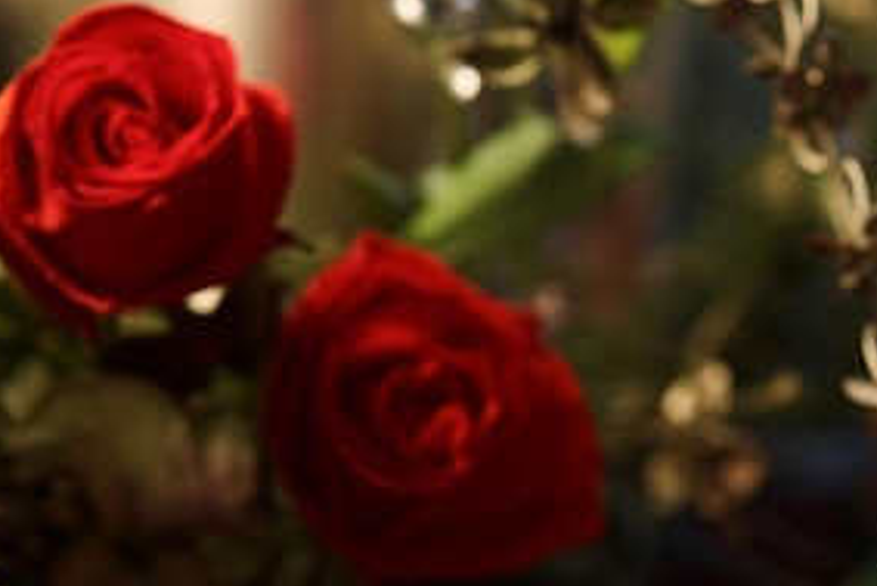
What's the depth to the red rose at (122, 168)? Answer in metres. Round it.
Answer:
0.61 metres
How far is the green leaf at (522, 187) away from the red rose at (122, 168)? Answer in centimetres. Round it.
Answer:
9 centimetres
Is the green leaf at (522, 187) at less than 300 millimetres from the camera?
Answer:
no
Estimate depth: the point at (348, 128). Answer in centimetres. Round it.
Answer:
71 centimetres
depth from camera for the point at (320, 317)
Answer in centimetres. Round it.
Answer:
62 centimetres
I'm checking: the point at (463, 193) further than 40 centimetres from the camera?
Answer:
yes
